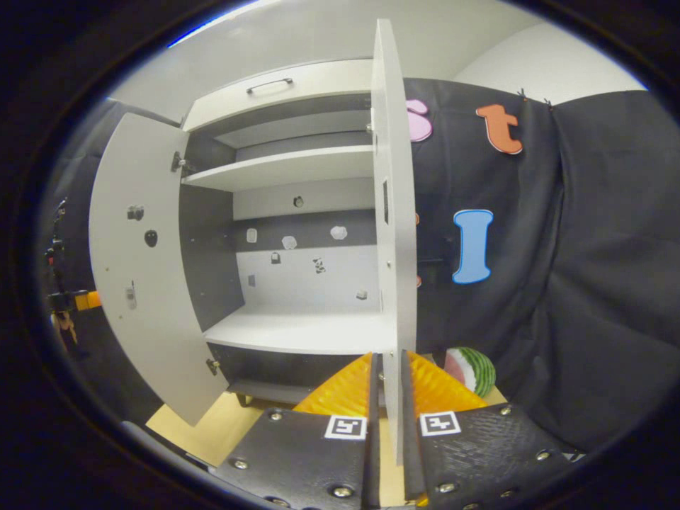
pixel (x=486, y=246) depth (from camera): 688 mm
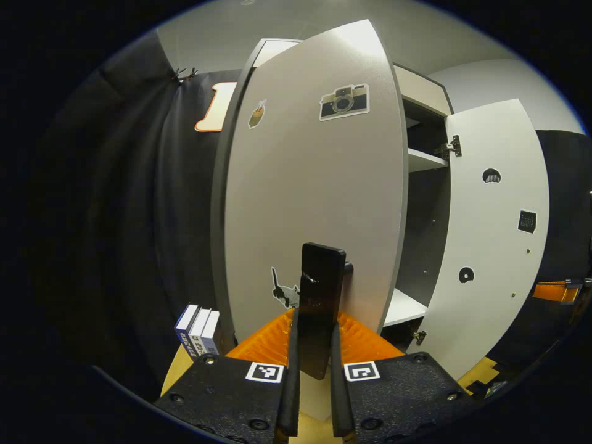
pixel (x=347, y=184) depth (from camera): 122 mm
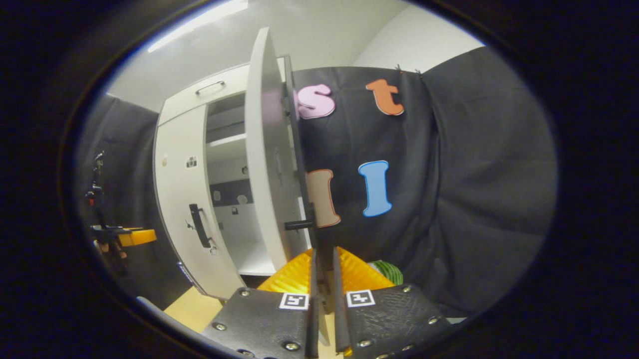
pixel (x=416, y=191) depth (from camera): 733 mm
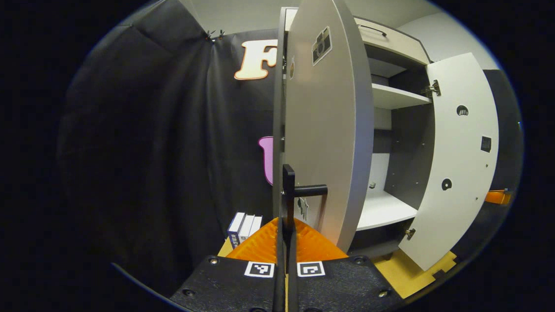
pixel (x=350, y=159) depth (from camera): 95 mm
